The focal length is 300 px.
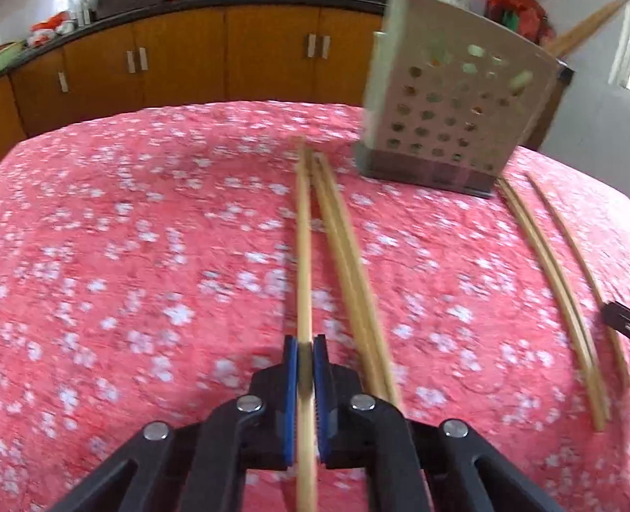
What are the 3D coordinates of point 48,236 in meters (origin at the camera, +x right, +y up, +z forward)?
(-0.190, 0.017, 0.151)

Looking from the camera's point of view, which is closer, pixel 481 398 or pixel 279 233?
pixel 481 398

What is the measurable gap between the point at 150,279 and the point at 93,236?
6.3 cm

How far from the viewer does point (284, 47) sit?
102.1cm

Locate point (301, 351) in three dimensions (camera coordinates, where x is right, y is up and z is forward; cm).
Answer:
(-0.6, -4.1, 12.4)

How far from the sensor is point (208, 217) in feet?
0.580

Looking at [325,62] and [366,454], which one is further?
[325,62]

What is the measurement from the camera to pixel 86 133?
0.807ft

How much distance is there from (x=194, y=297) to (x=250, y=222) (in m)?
0.059

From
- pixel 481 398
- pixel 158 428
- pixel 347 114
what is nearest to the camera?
pixel 158 428

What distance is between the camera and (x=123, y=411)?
9.7cm

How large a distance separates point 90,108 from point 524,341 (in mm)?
1623

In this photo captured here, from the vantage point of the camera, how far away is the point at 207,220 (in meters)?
0.175

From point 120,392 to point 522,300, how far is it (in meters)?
0.233

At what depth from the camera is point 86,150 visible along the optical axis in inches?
8.79

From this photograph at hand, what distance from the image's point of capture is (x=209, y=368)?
11.8 cm

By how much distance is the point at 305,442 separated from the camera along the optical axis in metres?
0.100

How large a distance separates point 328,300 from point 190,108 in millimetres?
270

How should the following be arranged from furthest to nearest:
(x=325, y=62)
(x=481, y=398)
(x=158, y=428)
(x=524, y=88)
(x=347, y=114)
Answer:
(x=325, y=62)
(x=347, y=114)
(x=524, y=88)
(x=481, y=398)
(x=158, y=428)

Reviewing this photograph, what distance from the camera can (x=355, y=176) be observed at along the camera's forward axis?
22.3 cm

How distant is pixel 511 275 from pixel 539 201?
155mm

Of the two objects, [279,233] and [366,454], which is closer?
[366,454]

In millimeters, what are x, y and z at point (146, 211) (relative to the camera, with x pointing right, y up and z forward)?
(-111, 31, 176)
